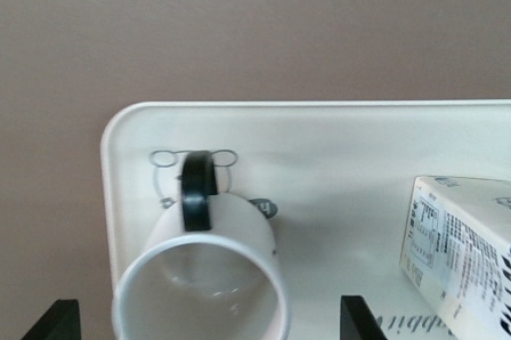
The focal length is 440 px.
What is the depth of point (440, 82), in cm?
30.0
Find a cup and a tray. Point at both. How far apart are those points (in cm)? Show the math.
Cup: at (203, 313), depth ≈ 30.3 cm
Tray: at (330, 169), depth ≈ 31.0 cm
Gap in the image plane ≈ 13.2 cm
Depth gap = 31.0 − 30.3 = 0.7 cm
Total distance = √(gap in the image plane² + depth gap²) = √(13.2² + 0.7²) = 13.2 cm
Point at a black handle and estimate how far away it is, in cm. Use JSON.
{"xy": [197, 170], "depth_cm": 24.1}
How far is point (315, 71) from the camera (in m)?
0.298
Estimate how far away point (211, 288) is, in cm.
32.0
